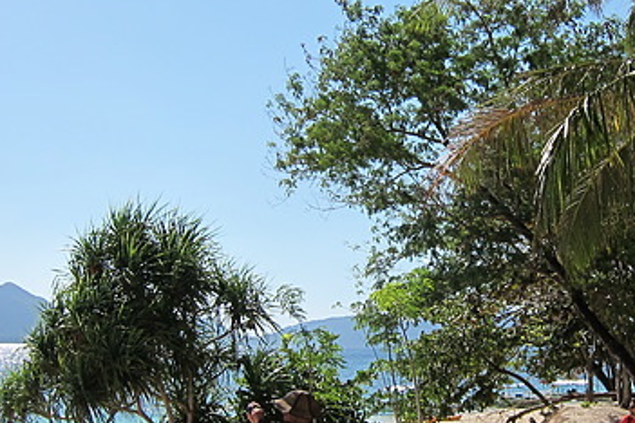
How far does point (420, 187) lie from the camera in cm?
1596

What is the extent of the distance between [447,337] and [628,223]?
4276mm

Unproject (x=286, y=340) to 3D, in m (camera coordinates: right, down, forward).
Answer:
(-0.48, 2.12, 16.13)

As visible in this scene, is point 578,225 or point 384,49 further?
point 384,49

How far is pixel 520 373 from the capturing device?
1733 cm

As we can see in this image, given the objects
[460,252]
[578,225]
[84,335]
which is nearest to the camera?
[578,225]

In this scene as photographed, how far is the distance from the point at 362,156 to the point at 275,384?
3.83 m

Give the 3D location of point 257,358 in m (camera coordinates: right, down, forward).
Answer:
(-0.93, 2.35, 15.72)

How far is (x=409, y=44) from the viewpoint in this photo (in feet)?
50.2

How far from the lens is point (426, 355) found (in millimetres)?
15426

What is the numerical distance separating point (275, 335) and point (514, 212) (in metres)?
4.36

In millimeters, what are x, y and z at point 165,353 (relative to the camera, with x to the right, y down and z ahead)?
(-2208, 2104, 14785)

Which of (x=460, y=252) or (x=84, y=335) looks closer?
(x=84, y=335)

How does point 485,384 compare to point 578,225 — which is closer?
point 578,225

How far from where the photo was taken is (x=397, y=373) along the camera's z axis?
1527 cm

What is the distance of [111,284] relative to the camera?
1466cm

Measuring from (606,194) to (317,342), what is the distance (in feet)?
24.0

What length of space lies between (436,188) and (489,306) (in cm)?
742

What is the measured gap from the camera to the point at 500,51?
15264 millimetres

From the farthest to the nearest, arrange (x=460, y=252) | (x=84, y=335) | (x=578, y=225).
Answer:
(x=460, y=252) > (x=84, y=335) > (x=578, y=225)

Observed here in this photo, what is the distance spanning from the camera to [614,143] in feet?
31.9

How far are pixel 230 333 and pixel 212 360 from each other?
20.8 inches

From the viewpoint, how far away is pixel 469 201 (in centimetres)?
1586
